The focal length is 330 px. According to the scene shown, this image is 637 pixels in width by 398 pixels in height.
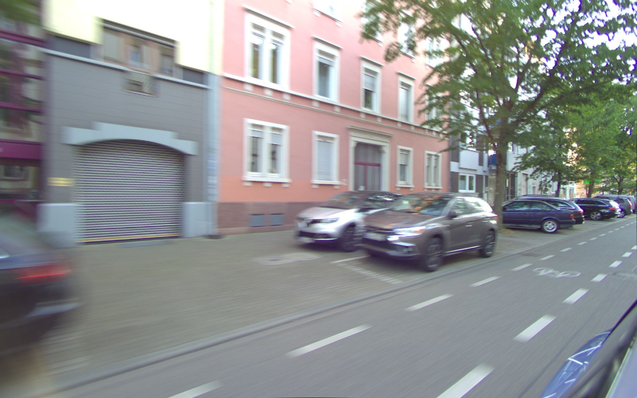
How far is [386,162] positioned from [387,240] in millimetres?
10092

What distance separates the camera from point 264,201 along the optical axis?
1175cm

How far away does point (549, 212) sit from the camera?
46.4ft

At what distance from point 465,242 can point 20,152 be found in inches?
426

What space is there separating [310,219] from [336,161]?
603 centimetres

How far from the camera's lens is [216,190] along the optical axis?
10574 millimetres

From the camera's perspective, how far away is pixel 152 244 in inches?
345

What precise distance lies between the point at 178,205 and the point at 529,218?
14.3 metres

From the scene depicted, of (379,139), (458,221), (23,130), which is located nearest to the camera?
(458,221)

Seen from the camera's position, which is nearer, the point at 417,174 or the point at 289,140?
the point at 289,140

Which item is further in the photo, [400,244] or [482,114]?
[482,114]

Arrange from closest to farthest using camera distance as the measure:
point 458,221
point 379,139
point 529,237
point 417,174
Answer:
1. point 458,221
2. point 529,237
3. point 379,139
4. point 417,174

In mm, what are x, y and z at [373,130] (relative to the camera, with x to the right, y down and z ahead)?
(2789, -2928, 15515)

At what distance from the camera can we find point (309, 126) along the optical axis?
13.1m

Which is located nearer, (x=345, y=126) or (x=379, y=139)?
(x=345, y=126)

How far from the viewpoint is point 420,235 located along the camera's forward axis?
6.50 metres

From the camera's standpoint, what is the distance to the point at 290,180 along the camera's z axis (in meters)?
12.5

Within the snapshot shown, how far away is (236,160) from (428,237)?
272 inches

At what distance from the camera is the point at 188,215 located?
32.8 feet

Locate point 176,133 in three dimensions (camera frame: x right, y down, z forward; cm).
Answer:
(-412, -178, 981)

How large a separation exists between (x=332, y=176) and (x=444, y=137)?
6.66 meters

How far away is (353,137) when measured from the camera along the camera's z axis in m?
14.7

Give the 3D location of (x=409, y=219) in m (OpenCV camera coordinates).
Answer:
(1.96, 0.48, 6.75)
